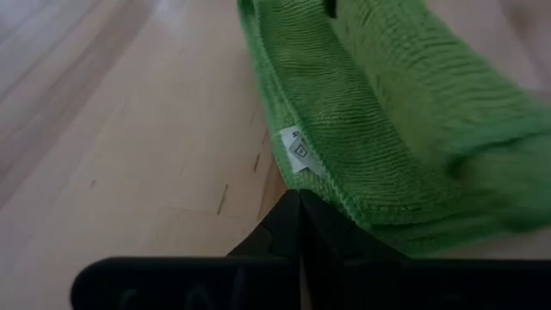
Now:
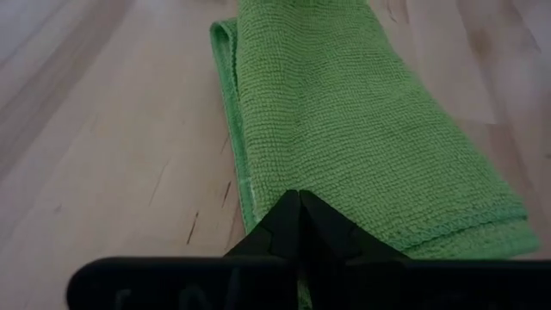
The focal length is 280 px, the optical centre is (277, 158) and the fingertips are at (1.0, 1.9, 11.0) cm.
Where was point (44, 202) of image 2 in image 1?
[78, 181]
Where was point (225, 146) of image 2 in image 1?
[255, 114]
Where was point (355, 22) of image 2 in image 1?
out of view
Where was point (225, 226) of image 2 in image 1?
[256, 196]
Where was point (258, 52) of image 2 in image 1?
[284, 17]
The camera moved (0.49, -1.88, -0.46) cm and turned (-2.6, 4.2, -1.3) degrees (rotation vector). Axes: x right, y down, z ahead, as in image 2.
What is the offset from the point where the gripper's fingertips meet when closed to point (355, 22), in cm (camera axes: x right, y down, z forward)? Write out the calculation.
Same point in image 1: out of view, so can't triangulate
Depth: about 15.7 cm
Right of the camera = (x - centre x) * depth / focal length = (355 - 277) * 15.7 / 280 = 4.4 cm
Down from the camera = (y - centre y) * depth / focal length = (22 - 158) * 15.7 / 280 = -7.6 cm
Offset = (right, down, depth) - fingertips = (4.4, -7.6, 15.7) - (1.0, 1.9, 11.0) = (3.4, -9.5, 4.7) cm
Between the fingers? no
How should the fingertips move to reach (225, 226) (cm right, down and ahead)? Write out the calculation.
Same point in image 1: (256, 196)
Lens distortion: small
Without the rotation = (256, 196) rotated by (2.6, -4.2, 1.3) degrees = (235, 183)
Parallax in y = 183 - 226 = -43 px
Pixels from centre = 183 - 158 = 25 px
Depth = (focal length * move down - pixels from centre * move ahead) / parallax = (280 * (-1.88) - 25 * (-0.46)) / (-43) = (-526.4 - (-11.5)) / (-43) = -514.9 / (-43) = 12.0 cm
Right of the camera = (x - centre x) * depth / focal length = (225 - 277) * 12.0 / 280 = -2.2 cm
Down from the camera = (y - centre y) * depth / focal length = (226 - 158) * 12.0 / 280 = 2.9 cm
Offset = (right, down, depth) - fingertips = (-2.2, 2.9, 12.0) - (1.0, 1.9, 11.0) = (-3.2, 1.0, 1.0) cm
Between the fingers? maybe
